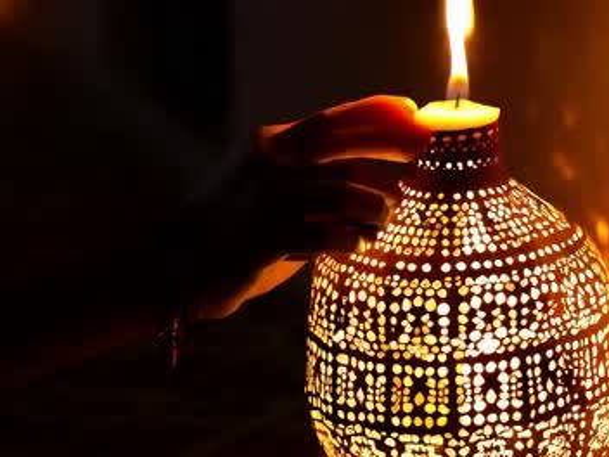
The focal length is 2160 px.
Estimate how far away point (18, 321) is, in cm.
107.0
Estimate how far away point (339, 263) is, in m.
1.107
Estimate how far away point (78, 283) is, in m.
1.063
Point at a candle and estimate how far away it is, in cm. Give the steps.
Location: (457, 115)
Edges: (416, 116), (499, 115)
Apparent size = √((499 - 416)² + (116 - 115)²) = 83 px
Real size ≈ 4.2 cm
Distance = focal length · real size / apparent size = 2160 · 4.2 / 83 = 109.3 cm
